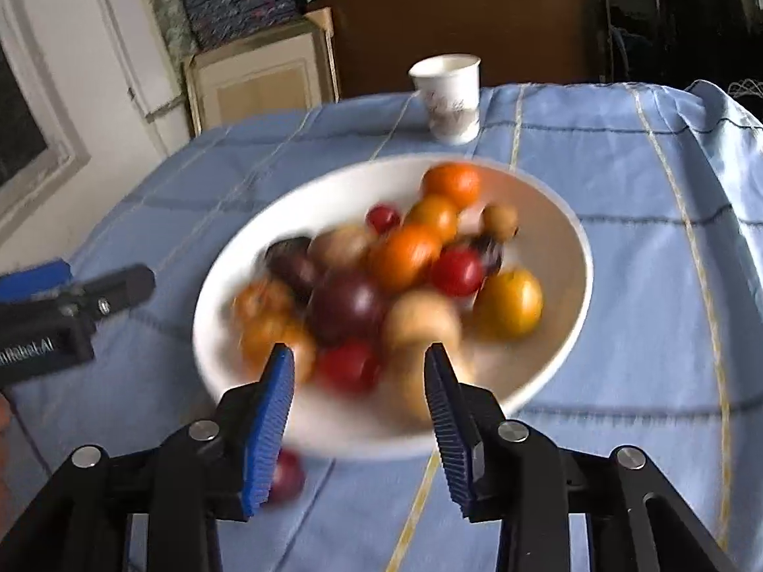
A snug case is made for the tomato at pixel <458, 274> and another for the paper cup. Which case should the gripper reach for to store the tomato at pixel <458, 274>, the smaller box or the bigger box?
the smaller box
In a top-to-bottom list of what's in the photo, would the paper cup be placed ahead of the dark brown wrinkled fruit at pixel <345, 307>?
yes
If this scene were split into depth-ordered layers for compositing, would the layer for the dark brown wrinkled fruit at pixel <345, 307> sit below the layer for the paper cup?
no
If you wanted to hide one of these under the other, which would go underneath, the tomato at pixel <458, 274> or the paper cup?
the tomato
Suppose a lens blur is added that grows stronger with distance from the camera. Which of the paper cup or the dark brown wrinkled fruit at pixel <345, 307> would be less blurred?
the dark brown wrinkled fruit
